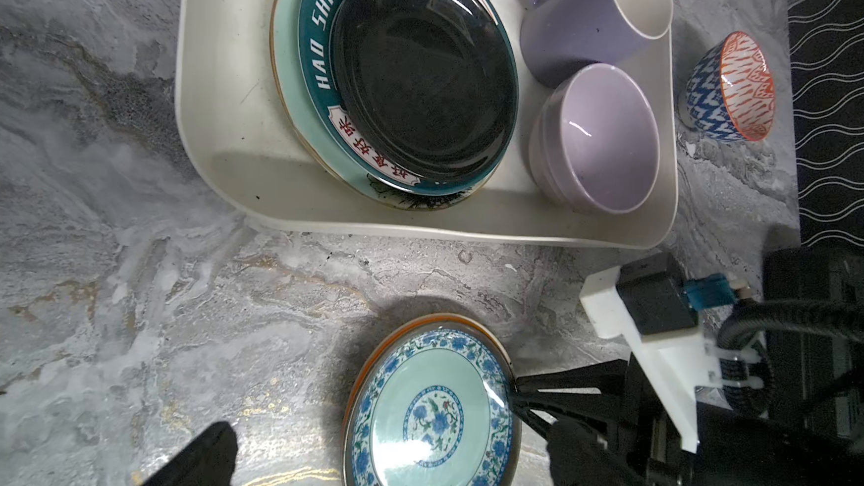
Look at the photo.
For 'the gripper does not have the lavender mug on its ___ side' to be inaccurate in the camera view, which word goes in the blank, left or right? Right.
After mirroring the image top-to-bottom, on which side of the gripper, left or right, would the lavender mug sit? Right.
